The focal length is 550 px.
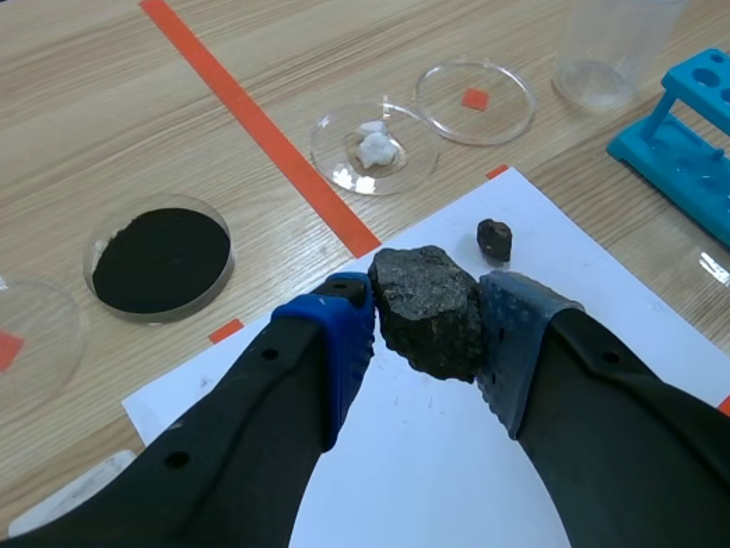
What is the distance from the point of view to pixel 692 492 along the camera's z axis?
0.229ft

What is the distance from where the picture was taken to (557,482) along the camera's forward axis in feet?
0.332

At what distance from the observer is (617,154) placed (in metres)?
0.396

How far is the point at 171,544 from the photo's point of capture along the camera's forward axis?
0.199ft

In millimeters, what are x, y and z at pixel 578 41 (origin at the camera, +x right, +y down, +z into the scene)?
(152, -166, 396)

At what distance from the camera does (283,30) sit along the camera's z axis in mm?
463

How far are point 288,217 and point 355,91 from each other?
0.427 feet

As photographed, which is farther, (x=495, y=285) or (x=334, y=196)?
(x=334, y=196)

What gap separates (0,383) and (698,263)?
16.47 inches

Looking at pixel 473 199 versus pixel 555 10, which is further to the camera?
pixel 555 10

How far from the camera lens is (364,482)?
0.269 meters

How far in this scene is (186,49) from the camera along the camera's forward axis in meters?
0.446

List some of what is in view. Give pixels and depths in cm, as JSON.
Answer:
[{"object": "dark grey mineral", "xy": [425, 297], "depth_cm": 12.6}, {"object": "white paper sheet", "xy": [413, 477], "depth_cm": 27.1}]

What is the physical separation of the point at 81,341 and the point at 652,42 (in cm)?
41.3

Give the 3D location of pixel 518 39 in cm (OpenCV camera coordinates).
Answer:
(12.9, -19.7, 46.9)

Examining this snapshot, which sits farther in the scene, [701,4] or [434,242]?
[701,4]

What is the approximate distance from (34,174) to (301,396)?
354mm

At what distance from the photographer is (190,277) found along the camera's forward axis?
0.326 metres
